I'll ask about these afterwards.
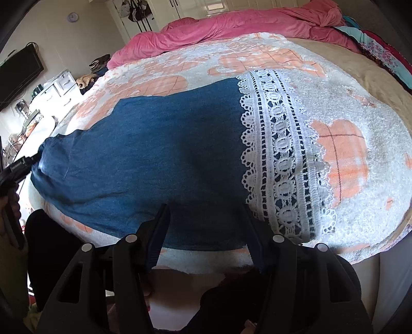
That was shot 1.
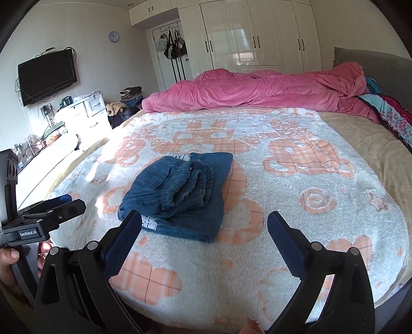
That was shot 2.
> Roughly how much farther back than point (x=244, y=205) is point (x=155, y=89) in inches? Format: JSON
{"value_in": 106.6}
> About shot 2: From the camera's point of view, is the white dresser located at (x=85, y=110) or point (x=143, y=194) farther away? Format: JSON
{"value": "white dresser located at (x=85, y=110)"}
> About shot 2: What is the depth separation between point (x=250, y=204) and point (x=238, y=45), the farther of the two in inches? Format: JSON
{"value_in": 66.2}
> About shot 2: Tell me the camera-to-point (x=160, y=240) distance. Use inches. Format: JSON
{"value_in": 9.2}
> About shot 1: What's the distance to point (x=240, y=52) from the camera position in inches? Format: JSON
{"value_in": 13.6}
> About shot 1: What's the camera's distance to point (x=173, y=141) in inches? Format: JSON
{"value_in": 6.2}
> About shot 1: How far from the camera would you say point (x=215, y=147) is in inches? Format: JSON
{"value_in": 5.5}
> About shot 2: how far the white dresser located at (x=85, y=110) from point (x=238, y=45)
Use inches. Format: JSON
{"value_in": 93.6}
